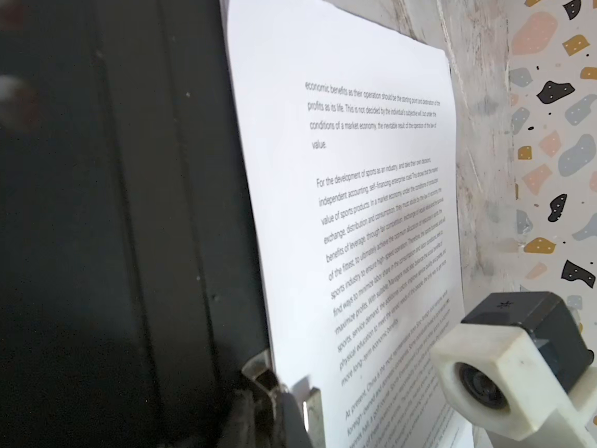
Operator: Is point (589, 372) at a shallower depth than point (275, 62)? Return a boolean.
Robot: False
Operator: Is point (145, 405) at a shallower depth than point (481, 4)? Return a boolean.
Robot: True
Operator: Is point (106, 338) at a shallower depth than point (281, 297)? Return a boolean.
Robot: True
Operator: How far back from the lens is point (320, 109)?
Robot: 13 cm
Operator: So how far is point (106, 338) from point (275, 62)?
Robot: 9 cm
